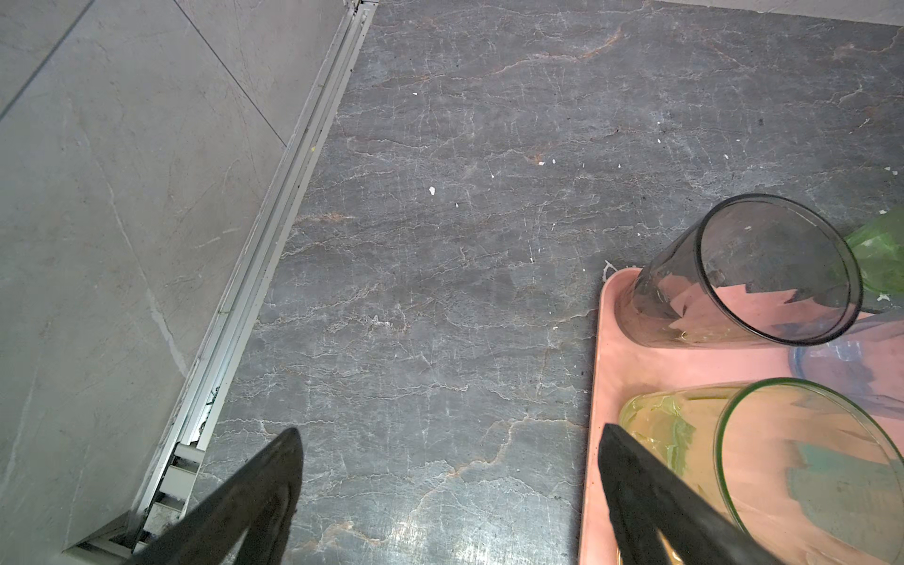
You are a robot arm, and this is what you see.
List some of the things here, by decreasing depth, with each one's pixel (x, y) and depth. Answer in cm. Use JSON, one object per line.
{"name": "pink tray", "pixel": [625, 369], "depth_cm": 29.1}
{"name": "gray glass cup", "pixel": [757, 269], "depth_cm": 21.8}

